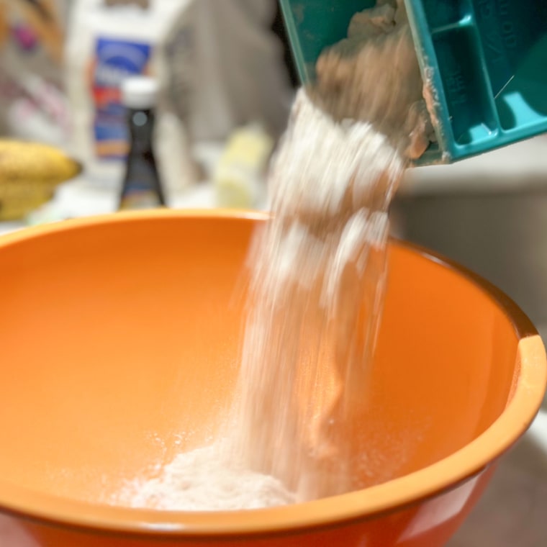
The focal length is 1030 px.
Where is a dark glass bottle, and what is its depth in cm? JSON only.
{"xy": [140, 147], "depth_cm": 91.5}
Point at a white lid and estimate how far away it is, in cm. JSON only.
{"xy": [139, 92], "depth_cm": 88.8}
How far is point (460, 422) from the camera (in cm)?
65.1
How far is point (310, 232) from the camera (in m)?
0.670
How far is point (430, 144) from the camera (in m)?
0.643
